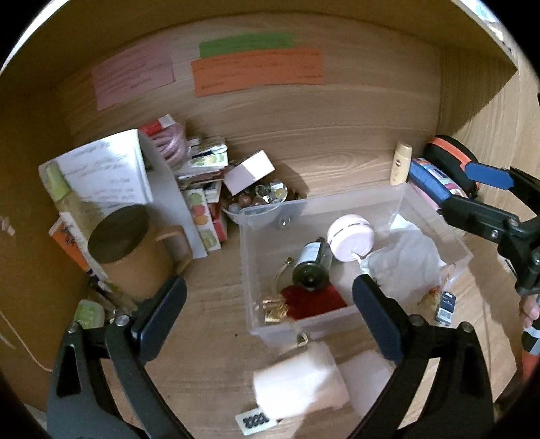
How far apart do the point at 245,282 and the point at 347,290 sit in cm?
13.5

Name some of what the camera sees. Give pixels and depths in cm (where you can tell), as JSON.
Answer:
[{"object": "blurred white roll", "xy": [300, 385], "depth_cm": 11.4}, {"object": "clear bin", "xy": [354, 216]}]

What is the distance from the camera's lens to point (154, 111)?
25.9 cm

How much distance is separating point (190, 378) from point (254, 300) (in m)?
0.122

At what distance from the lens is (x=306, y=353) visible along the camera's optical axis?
134 mm

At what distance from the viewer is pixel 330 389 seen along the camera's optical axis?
0.107 m

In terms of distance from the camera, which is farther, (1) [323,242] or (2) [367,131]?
(2) [367,131]

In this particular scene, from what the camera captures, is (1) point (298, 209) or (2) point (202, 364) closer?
(2) point (202, 364)

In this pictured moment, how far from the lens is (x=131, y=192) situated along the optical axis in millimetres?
162

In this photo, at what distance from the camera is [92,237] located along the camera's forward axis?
0.179m

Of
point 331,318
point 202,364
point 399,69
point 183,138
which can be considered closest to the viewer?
point 331,318

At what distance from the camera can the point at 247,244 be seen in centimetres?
22.5

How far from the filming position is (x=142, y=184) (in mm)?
157

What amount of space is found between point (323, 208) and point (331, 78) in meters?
0.222

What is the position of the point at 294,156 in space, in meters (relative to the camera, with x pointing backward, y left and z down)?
(-0.358, -0.044, -0.111)

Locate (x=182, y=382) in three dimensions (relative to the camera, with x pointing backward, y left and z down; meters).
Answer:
(-0.157, 0.095, 0.177)

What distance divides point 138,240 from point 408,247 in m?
0.289

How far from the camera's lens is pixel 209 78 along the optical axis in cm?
25.2
